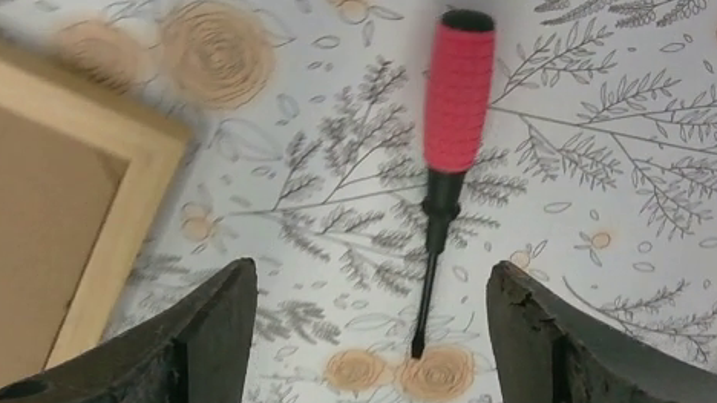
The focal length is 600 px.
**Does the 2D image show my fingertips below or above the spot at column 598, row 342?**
Above

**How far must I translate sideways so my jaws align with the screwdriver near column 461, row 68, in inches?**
Right by 1.2 inches

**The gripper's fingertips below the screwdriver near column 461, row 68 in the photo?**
Yes

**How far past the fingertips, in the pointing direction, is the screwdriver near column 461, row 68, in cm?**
Approximately 8.2 centimeters

